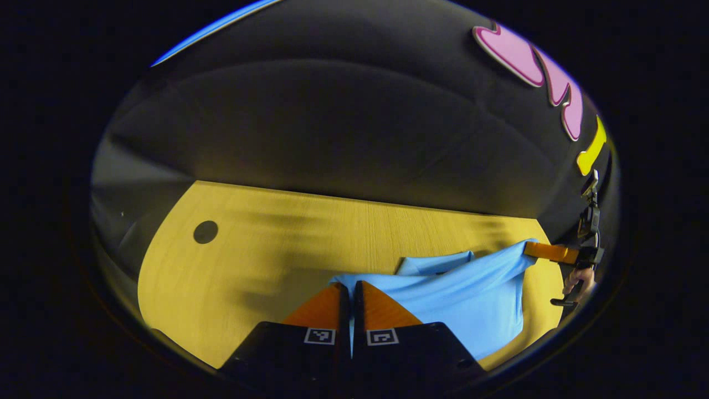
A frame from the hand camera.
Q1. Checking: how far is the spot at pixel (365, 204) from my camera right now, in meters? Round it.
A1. about 0.33 meters

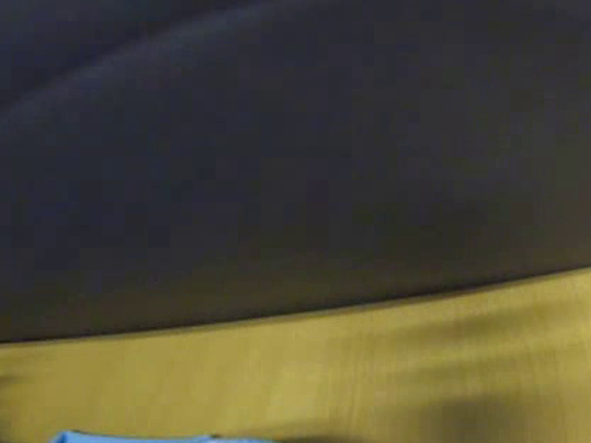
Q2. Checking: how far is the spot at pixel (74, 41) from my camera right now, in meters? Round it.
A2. about 0.13 meters

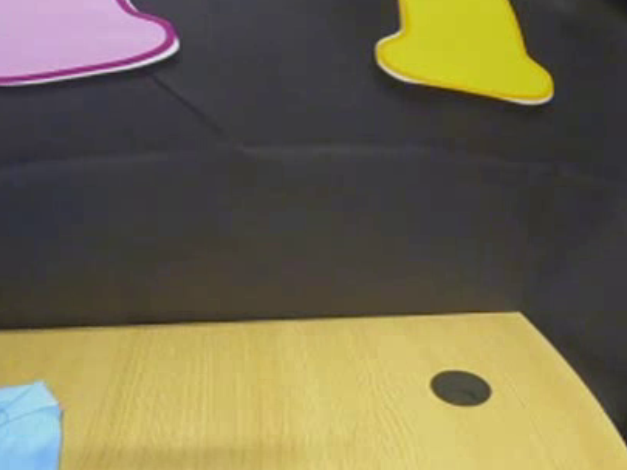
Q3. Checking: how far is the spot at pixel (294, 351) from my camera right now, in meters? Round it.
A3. about 0.47 meters

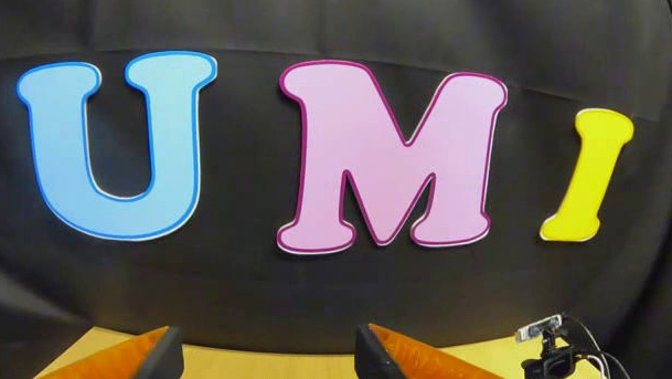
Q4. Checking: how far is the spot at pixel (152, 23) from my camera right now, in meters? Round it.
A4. about 0.39 meters

